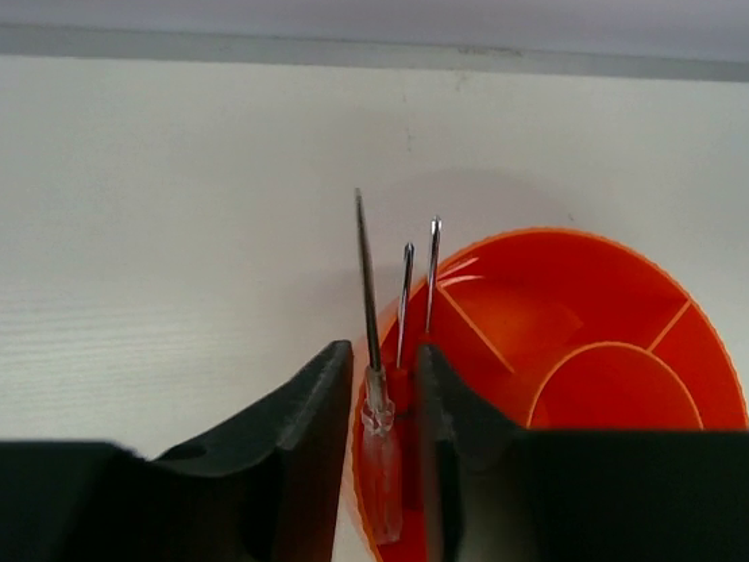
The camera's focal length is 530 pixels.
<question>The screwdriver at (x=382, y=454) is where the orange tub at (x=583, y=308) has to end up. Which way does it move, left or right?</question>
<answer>left</answer>
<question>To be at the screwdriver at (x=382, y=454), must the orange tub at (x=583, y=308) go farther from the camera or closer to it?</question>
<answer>closer</answer>
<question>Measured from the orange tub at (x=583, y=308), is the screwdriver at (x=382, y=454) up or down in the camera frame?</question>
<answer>down</answer>
